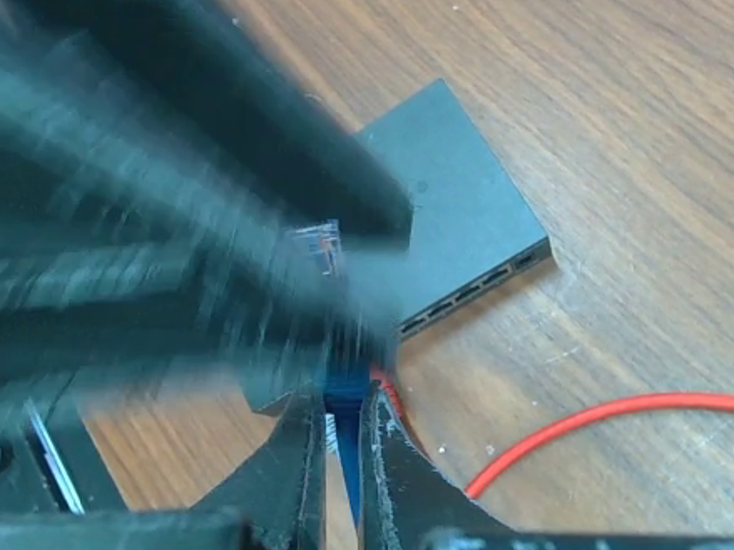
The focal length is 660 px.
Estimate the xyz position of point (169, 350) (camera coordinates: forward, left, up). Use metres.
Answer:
(0.107, 0.033, -0.012)

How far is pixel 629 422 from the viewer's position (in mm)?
278

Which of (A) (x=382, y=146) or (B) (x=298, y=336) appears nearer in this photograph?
(B) (x=298, y=336)

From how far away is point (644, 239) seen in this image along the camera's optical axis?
299 millimetres

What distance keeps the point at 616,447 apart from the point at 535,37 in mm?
208

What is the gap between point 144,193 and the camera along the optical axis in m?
0.09

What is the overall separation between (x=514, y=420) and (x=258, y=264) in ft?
0.72

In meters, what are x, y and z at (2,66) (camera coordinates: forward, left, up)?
(0.075, 0.042, 0.024)

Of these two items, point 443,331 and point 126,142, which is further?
point 443,331

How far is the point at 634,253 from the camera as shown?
29.9 cm

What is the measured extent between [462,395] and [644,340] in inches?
3.27

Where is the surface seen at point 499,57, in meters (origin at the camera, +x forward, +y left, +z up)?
(0.351, -0.068, 0.112)

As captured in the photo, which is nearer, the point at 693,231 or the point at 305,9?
the point at 693,231

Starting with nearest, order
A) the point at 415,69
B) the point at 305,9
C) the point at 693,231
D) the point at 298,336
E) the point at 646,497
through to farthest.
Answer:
1. the point at 298,336
2. the point at 646,497
3. the point at 693,231
4. the point at 415,69
5. the point at 305,9

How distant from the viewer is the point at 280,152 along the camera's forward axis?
0.391ft

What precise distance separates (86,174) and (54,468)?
1.109ft

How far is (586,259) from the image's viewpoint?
0.30 m

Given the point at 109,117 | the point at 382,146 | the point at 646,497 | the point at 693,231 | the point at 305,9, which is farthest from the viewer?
the point at 305,9

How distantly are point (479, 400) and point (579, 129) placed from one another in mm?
139

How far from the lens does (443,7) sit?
0.37 m

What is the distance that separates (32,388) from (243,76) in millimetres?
62

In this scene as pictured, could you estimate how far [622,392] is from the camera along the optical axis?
28.2cm

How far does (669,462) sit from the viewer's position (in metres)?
0.27
